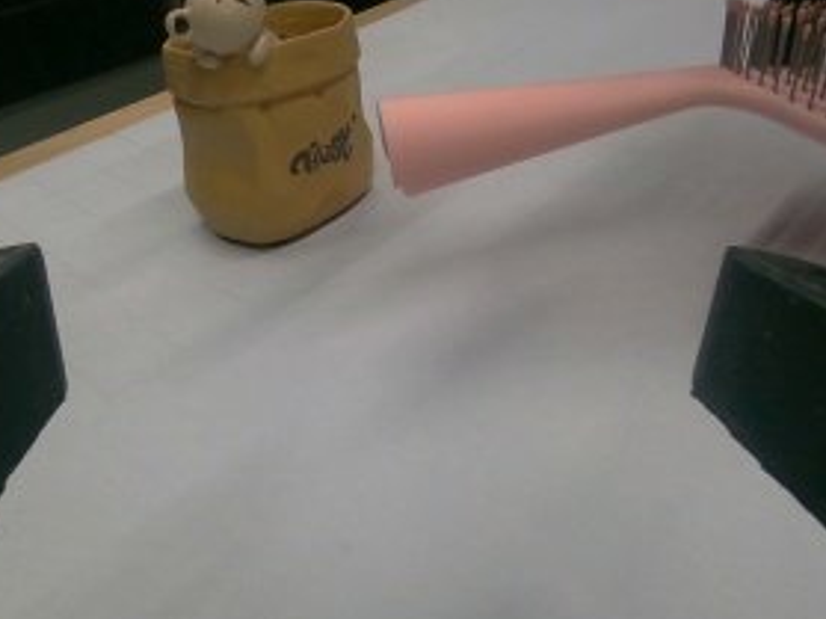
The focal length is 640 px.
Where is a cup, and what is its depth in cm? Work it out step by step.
Pixel: (267, 122)
Opposite edges: (175, 108), (360, 83)
Span in the image = sqrt((360 - 175)^2 + (108 - 83)^2) = 187 px
Real span ≈ 7.5 cm
Distance = focal length * real span / span in the image = 640 * 7.5 / 187 = 25.7 cm
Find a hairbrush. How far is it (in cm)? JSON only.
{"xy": [608, 111], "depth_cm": 19.0}
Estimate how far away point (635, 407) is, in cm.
17.7
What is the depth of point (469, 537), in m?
0.153
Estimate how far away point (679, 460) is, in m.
0.162
